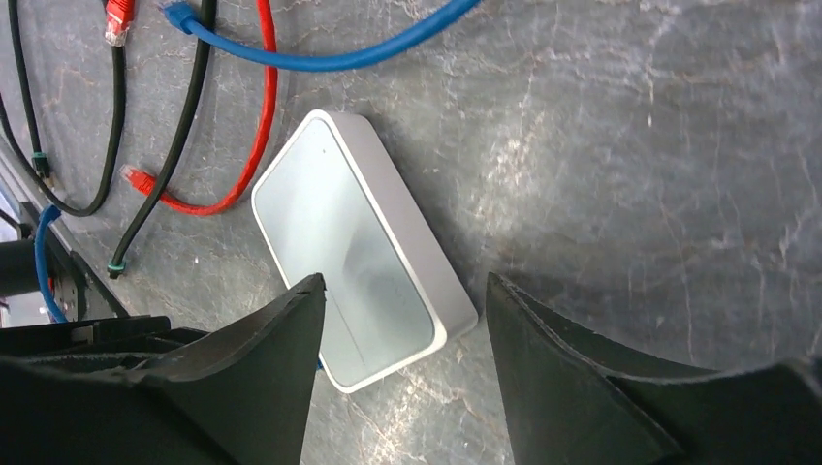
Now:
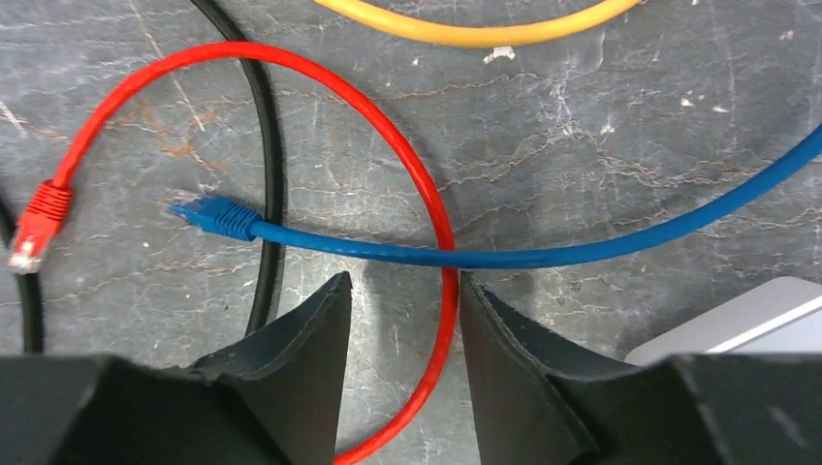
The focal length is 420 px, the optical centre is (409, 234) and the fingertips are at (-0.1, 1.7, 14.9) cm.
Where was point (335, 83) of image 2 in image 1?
out of view
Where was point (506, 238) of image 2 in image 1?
[319, 56]
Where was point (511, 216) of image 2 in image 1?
[323, 36]
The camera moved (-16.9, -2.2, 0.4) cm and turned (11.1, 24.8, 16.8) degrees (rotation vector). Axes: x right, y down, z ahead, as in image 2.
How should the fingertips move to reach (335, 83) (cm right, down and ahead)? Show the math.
Same point in image 1: out of view, so can't triangulate
Depth ≈ 14.9 cm
Right of the camera = (x - centre x) * depth / focal length = (335 - 409) * 14.9 / 420 = -2.6 cm
Down from the camera = (y - centre y) * depth / focal length = (83 - 234) * 14.9 / 420 = -5.4 cm
From the fingertips = (right, down, depth) - fingertips = (-2.6, -5.4, 14.9) - (-0.1, 1.7, 14.9) = (-2.5, -7.1, 0.0) cm
If I closed now, would that point be between the fingertips? no
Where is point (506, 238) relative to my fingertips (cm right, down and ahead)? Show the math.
Same point in image 1: (319, 56)
Lens distortion: small
Corrected for the turn = (319, 56) rotated by (-11.1, -24.8, -16.8) degrees = (60, 184)
Parallax in x = 60 - 506 = -446 px
Pixels from centre = 60 - 409 = -349 px
Depth = (focal length * move right - pixels from centre * move ahead) / parallax = (420 * (-16.9) - (-349) * 0.4) / (-446) = (-7098 - (-139.6)) / (-446) = -6958.4 / (-446) = 15.6 cm
Right of the camera = (x - centre x) * depth / focal length = (506 - 409) * 15.6 / 420 = 3.6 cm
Down from the camera = (y - centre y) * depth / focal length = (238 - 234) * 15.6 / 420 = 0.1 cm
From the fingertips = (right, down, depth) - fingertips = (3.6, 0.1, 15.6) - (-0.1, 1.7, 14.9) = (3.7, -1.6, 0.7) cm
If I closed now, would that point be between the fingertips? no
